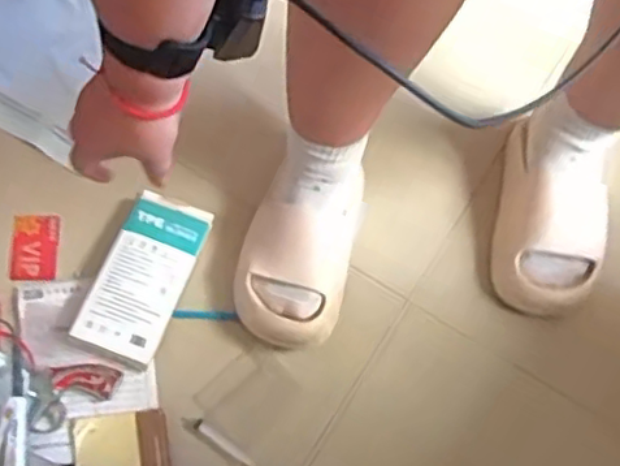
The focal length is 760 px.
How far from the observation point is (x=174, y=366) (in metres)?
0.800

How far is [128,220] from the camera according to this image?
0.850 m

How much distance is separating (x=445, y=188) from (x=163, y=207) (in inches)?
13.88

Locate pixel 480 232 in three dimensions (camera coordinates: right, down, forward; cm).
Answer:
(20.1, 0.2, 94.9)

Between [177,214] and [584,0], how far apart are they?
1.920ft

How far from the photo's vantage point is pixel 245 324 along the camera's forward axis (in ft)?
2.670

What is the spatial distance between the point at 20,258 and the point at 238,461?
1.120 ft

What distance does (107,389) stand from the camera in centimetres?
74.7

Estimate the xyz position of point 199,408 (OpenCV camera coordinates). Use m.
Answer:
(-0.117, 0.186, 0.788)

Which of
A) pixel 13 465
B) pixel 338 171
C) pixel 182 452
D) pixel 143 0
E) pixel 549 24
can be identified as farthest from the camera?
pixel 549 24

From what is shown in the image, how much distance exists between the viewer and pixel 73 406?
2.454 ft

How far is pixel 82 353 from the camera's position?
0.795 meters

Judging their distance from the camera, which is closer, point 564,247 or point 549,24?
point 564,247

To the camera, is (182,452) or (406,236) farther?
(406,236)

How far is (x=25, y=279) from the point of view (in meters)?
0.823

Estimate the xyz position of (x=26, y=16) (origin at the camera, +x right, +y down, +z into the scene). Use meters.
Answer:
(-0.370, -0.282, 0.986)

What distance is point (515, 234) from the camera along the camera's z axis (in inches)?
35.51

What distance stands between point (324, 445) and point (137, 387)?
21.3 cm

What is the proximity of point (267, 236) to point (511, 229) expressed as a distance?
29.0 centimetres

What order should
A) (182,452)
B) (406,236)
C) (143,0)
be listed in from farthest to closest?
1. (406,236)
2. (182,452)
3. (143,0)

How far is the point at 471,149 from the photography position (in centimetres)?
100.0

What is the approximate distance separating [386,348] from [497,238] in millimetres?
184

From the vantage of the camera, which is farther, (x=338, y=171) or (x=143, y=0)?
(x=338, y=171)
